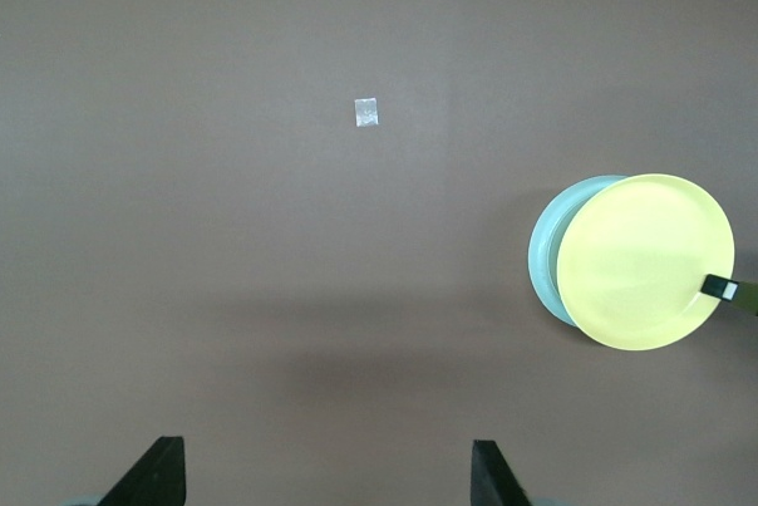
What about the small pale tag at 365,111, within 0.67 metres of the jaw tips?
yes

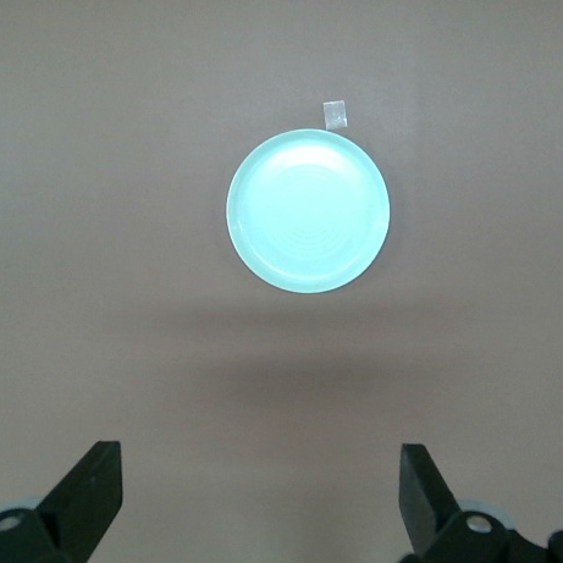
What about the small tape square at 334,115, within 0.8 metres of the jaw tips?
yes

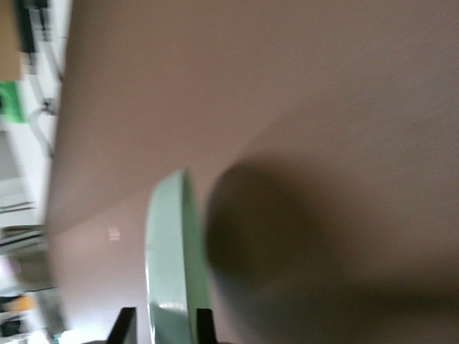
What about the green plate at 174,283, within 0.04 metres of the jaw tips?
yes

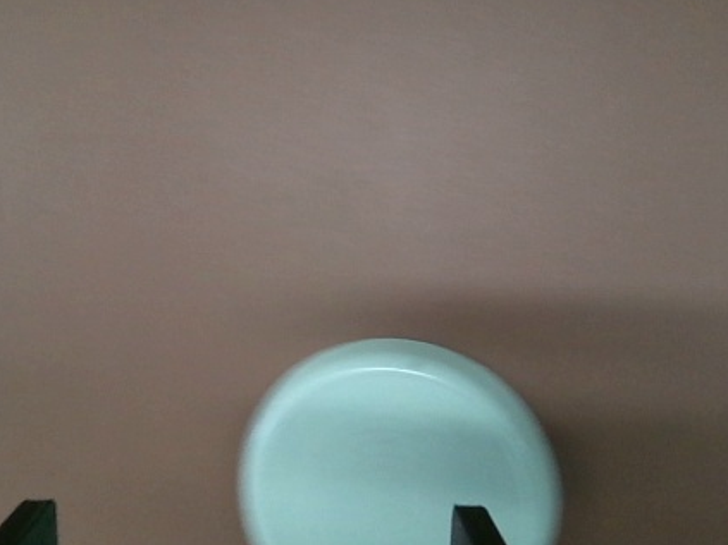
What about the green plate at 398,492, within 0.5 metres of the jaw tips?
yes

